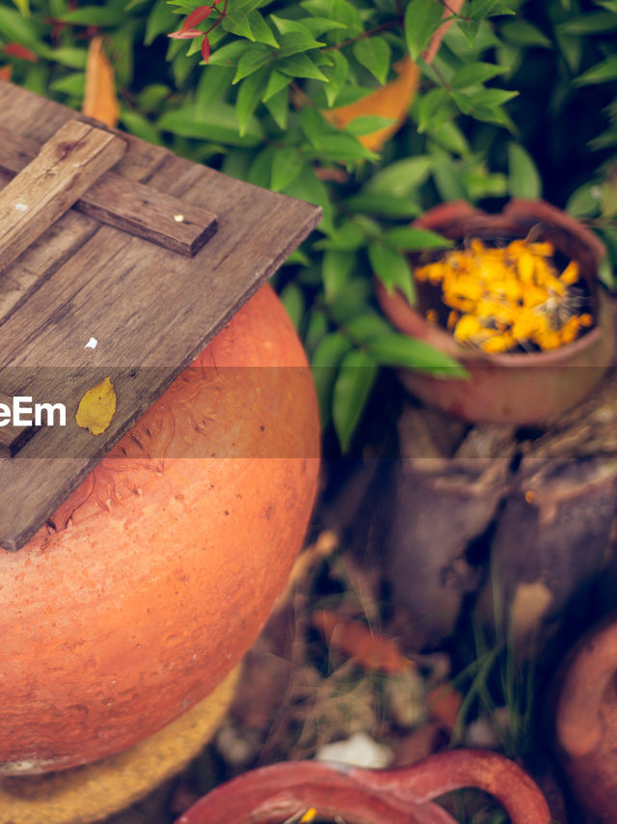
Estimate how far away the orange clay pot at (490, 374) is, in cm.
135.6
